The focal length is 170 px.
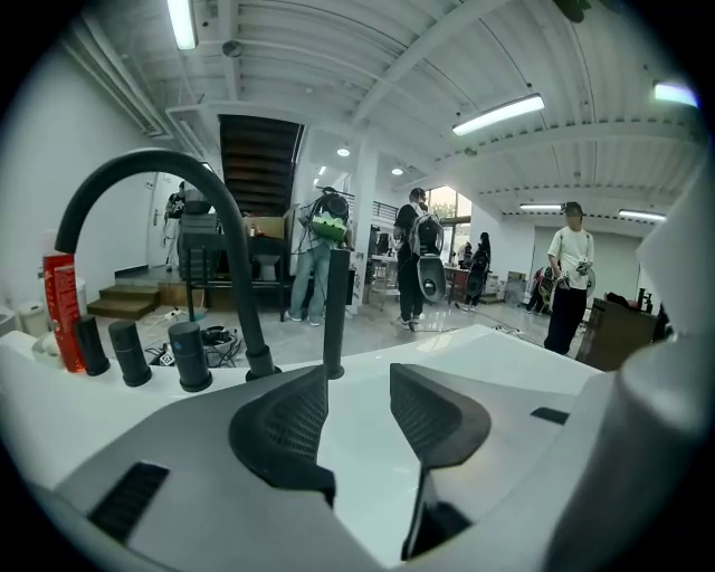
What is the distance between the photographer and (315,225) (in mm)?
1610

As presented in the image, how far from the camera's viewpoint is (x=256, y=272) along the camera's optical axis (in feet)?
8.674

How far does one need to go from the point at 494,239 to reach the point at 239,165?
846.3 cm

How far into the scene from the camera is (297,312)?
2.051 metres

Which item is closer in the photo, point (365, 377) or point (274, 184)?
point (365, 377)

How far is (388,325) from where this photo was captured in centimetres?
232.4

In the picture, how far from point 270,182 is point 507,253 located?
8161mm

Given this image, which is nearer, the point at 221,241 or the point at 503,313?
the point at 221,241

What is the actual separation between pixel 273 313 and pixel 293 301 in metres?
0.474

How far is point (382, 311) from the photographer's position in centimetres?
290.0

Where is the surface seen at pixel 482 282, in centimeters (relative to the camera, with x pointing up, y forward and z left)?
(5.6, 336.0, -282.4)

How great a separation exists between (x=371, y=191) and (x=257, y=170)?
2.704m

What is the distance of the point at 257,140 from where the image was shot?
2.415 metres

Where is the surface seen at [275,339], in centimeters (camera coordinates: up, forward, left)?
(-57.1, 161.8, 86.6)

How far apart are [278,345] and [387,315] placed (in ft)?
5.631

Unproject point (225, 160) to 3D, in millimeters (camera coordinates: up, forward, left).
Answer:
(2642, 2535, 2824)

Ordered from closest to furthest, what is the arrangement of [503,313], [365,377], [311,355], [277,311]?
1. [365,377]
2. [311,355]
3. [277,311]
4. [503,313]

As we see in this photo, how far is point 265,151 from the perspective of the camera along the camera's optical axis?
2691 mm

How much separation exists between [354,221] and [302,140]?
2145mm

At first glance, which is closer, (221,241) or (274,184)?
(221,241)

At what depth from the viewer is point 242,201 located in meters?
3.578

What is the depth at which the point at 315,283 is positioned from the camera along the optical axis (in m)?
1.999

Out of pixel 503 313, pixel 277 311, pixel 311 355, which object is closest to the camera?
pixel 311 355
